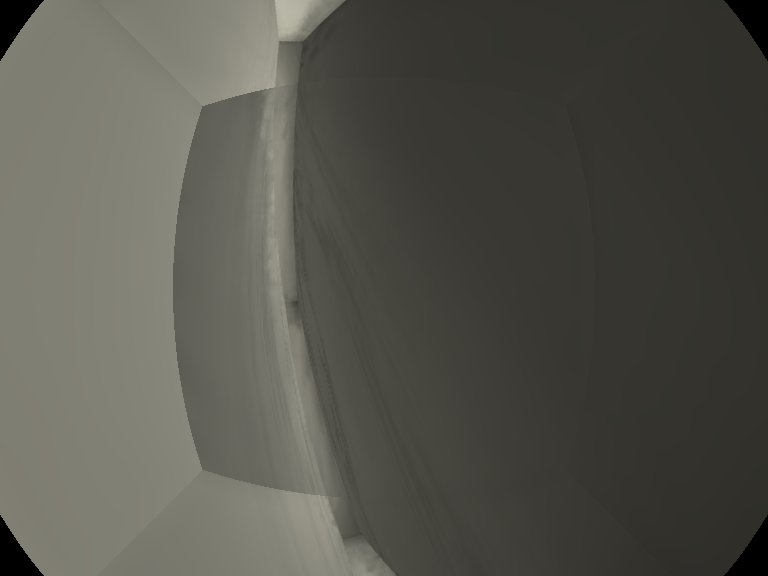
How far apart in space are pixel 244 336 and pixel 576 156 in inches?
9.14

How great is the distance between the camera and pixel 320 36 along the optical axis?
24.37 inches

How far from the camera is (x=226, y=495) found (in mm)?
61

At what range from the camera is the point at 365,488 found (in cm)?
76.1

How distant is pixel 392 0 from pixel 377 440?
73.1 centimetres

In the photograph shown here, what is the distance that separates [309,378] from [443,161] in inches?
99.68

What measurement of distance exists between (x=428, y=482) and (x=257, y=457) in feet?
0.846

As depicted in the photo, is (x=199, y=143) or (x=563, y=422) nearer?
(x=199, y=143)

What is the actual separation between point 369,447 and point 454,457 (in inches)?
16.79

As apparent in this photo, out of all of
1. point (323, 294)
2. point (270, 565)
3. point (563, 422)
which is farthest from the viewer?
point (323, 294)

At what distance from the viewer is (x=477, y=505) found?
0.185 m

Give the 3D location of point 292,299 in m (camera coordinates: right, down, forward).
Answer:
(-1.056, 0.133, 2.978)

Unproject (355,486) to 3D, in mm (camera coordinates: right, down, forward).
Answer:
(-134, 937, 1023)

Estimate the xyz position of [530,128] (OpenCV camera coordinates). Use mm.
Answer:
(78, -85, 111)

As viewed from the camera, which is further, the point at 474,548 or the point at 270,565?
the point at 474,548

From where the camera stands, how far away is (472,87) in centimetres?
14.1

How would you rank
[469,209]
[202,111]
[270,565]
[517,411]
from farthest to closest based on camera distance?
[469,209] → [517,411] → [202,111] → [270,565]

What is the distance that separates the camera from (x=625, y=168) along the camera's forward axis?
0.231 ft

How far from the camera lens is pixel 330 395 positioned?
118.6cm

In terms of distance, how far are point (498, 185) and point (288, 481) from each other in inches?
11.81

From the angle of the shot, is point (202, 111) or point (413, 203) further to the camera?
point (413, 203)

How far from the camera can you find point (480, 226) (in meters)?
0.166

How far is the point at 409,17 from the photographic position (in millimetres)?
178
